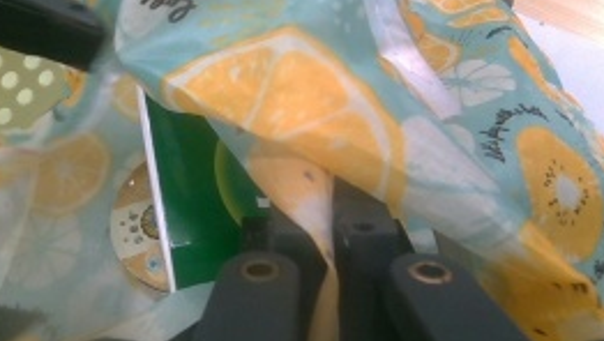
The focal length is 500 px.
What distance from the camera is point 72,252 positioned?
22.7cm

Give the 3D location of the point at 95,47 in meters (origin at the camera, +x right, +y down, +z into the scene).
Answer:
(-0.064, -0.038, 0.151)

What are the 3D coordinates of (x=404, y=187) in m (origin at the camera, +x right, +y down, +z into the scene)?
(0.018, 0.003, 0.091)

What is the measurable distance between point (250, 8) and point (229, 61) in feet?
0.042

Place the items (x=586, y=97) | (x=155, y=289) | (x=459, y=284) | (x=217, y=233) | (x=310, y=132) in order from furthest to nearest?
(x=586, y=97) → (x=155, y=289) → (x=217, y=233) → (x=310, y=132) → (x=459, y=284)

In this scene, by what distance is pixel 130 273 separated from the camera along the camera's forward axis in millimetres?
220

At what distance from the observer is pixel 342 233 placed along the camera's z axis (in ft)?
0.268

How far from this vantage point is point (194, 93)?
90 millimetres

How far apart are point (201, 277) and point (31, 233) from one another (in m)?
0.153

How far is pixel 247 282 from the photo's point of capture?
0.067 metres

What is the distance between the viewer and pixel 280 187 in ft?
0.290

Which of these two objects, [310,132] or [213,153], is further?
[213,153]

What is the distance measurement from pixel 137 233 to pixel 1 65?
10.8 centimetres

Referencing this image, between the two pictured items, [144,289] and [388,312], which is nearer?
[388,312]

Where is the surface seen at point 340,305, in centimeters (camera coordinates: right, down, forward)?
(0.6, 2.1, 7.9)

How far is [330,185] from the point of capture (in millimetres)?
93

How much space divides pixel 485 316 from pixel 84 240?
207 mm

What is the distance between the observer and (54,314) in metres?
0.219

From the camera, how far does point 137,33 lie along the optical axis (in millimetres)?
102

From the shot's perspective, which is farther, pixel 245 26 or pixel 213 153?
pixel 213 153

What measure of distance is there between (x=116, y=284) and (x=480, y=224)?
0.591ft

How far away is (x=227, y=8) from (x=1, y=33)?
0.287 ft

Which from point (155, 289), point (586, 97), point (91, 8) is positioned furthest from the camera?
point (586, 97)
